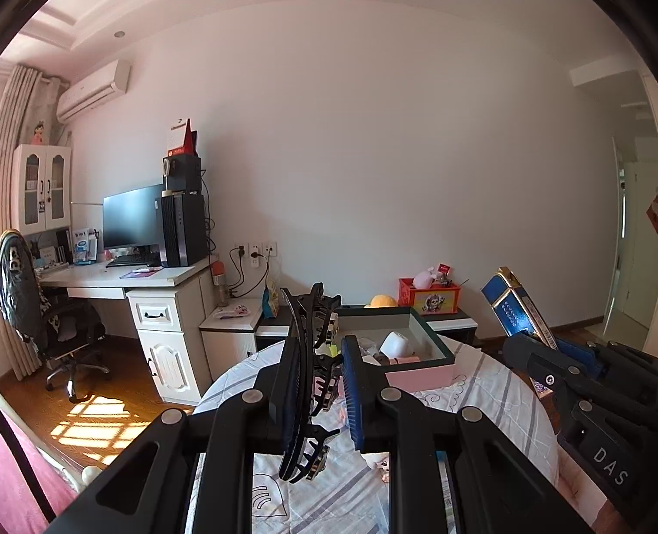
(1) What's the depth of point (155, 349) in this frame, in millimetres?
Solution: 1073 millimetres.
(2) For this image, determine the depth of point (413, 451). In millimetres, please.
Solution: 55 millimetres.
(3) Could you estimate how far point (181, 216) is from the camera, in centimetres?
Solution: 114.8 centimetres.
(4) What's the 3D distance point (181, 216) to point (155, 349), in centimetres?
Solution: 67.4 centimetres.
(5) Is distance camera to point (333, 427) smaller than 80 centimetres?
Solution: Yes.
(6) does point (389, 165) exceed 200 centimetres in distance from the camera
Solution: No.
